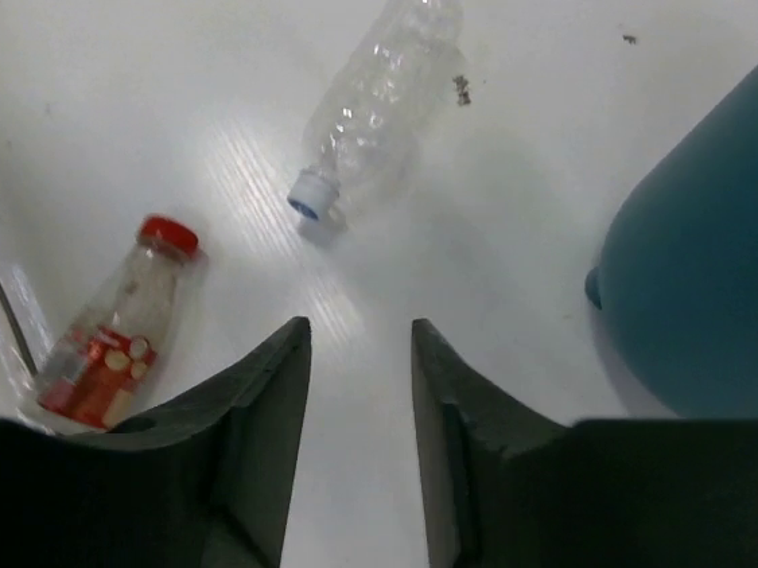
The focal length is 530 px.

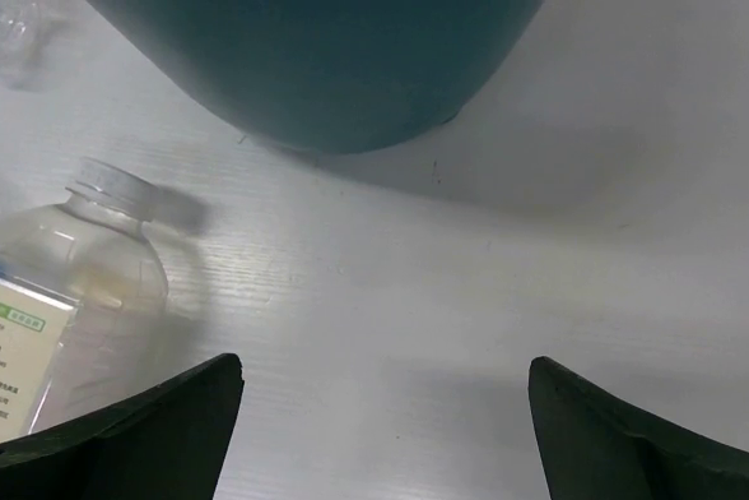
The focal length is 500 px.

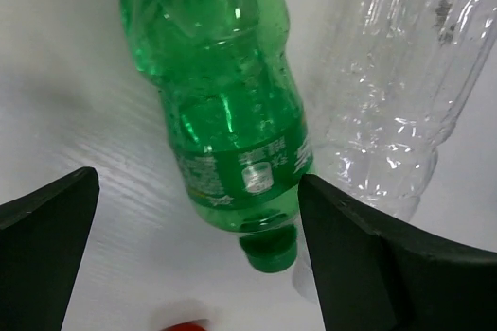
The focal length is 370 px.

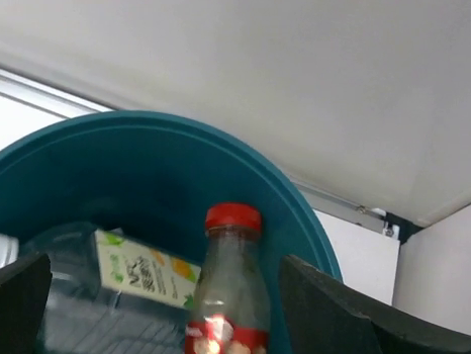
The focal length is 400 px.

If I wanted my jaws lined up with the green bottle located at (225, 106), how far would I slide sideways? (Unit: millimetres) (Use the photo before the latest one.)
Right 11 mm.
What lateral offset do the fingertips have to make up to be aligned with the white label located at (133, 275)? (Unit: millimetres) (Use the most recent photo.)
Left 25 mm.
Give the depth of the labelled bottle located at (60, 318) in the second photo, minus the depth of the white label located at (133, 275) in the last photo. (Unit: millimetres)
-64 mm.
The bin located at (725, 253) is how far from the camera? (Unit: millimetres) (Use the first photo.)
Approx. 230 mm.
